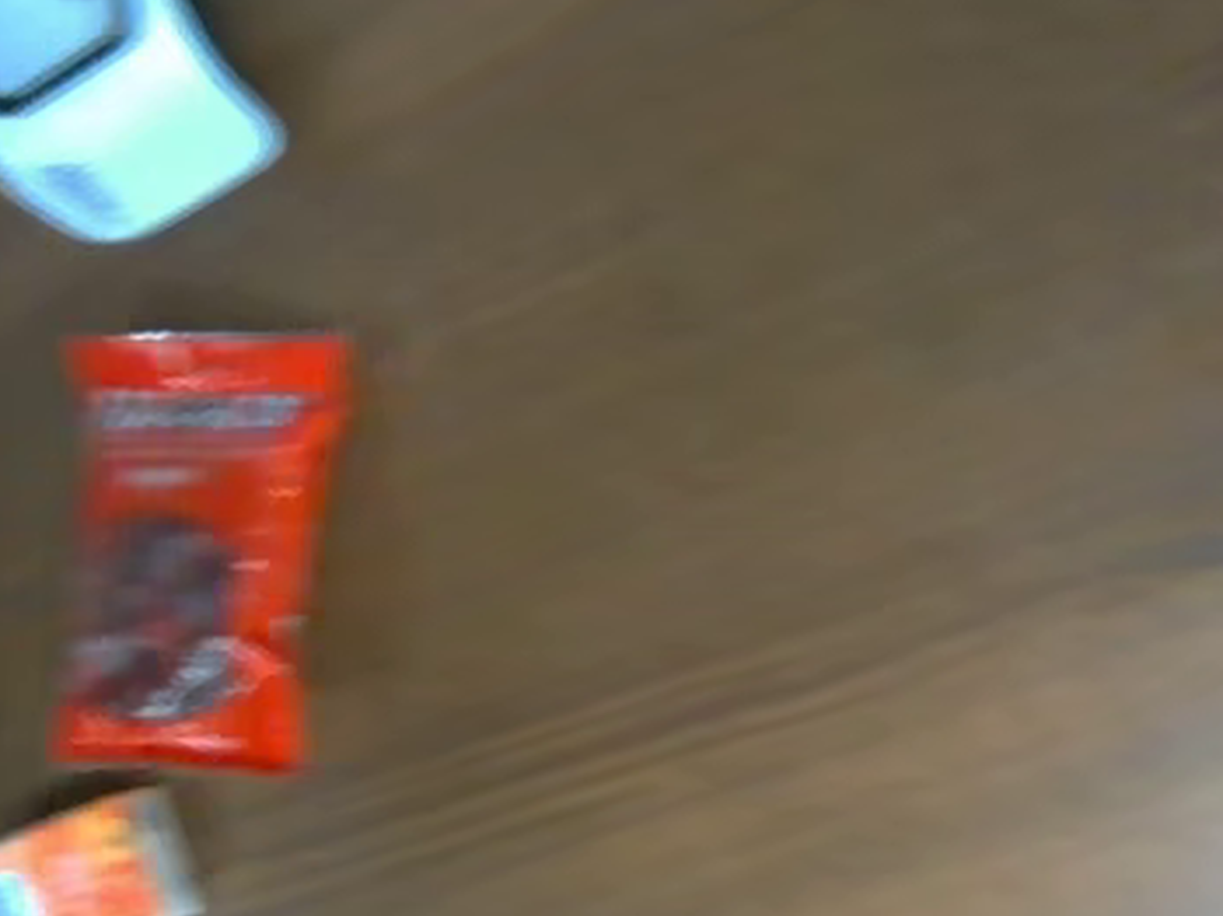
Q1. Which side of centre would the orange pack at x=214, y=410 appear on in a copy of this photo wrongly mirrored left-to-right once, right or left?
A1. right

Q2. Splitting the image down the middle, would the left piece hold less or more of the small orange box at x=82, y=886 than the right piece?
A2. more

